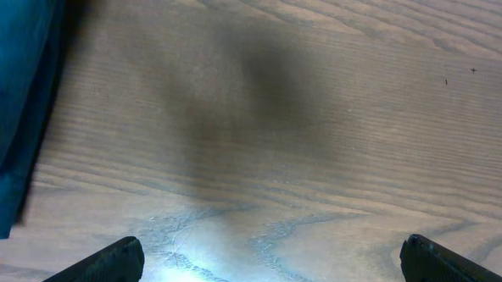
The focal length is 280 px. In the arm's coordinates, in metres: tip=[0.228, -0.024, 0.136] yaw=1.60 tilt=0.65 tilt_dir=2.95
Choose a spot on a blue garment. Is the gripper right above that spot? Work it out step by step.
Blue garment: at (30, 17)
Where the gripper would land: (243, 220)
Error right in the picture ≈ -0.145 m
Error up in the picture ≈ 0.131 m
Picture right, in the arm's axes = (cos(yaw), sin(yaw)) = (cos(1.60), sin(1.60)) = (-0.029, 1.000)
Picture up, in the arm's axes = (-sin(yaw), cos(yaw)) = (-1.000, -0.029)
Move = error right × picture right + error up × picture up = -0.145 × (-0.029, 1.000) + 0.131 × (-1.000, -0.029) = (-0.127, -0.149) m
New position = tip + move = (0.228, -0.024) + (-0.127, -0.149) = (0.101, -0.173) m
Distance to move = √((-0.127)² + (-0.149)²) = 0.196 m
Lined up (within 0.02 m)? 0.196 ≥ 0.02, so no
